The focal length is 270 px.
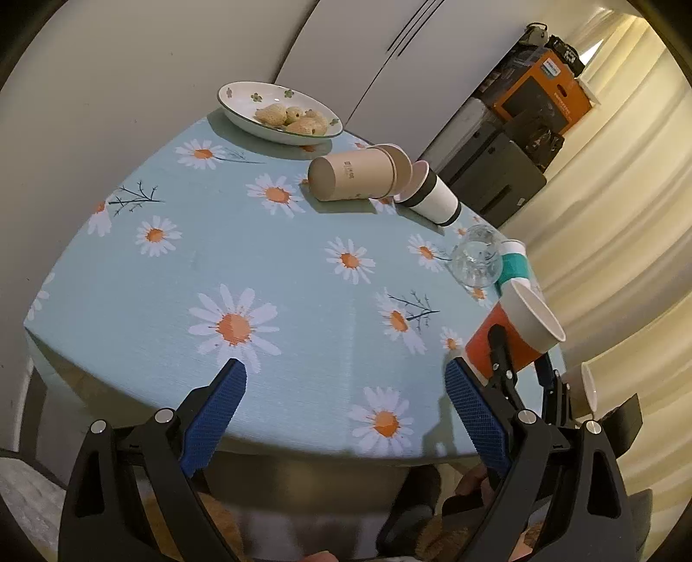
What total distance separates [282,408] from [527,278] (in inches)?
16.57

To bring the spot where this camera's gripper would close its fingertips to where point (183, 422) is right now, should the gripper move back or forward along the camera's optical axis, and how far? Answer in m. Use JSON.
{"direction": "back", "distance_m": 0.065}

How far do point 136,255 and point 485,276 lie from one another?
1.459 ft

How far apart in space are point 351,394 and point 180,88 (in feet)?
2.77

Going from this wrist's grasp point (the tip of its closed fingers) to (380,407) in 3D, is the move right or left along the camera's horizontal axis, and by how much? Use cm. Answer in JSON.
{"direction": "right", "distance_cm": 2.7}

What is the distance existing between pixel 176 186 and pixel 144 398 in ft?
0.63

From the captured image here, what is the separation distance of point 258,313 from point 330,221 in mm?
139

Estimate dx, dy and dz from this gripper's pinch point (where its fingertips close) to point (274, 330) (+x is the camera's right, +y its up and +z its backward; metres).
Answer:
(-0.052, 0.004, -0.058)

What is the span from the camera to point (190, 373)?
141mm

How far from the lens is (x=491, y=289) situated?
400mm

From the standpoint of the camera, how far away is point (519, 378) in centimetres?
31.6

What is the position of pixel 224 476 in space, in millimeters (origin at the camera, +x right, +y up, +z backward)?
(-249, -385, -403)

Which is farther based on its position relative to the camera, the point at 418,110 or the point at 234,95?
the point at 418,110

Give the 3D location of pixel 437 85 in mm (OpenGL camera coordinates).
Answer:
(516, 1157, -1129)

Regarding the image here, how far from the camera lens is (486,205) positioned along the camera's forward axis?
1188 millimetres

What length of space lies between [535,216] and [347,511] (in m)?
1.47

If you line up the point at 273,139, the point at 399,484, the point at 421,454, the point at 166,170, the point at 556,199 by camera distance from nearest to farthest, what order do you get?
the point at 421,454
the point at 166,170
the point at 273,139
the point at 399,484
the point at 556,199

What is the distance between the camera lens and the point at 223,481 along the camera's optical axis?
1.296 ft

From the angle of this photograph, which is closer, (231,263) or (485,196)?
(231,263)

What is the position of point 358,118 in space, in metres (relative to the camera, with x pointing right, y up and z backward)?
(0.072, 1.019, -1.370)

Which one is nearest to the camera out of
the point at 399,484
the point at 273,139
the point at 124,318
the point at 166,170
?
the point at 124,318

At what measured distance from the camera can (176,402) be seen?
12.7cm

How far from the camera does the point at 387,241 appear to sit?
1.039ft

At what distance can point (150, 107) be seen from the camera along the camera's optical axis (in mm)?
406

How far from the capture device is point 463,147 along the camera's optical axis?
119.3cm

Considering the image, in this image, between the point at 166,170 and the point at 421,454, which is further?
the point at 166,170

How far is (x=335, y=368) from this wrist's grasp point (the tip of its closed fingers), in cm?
7.0
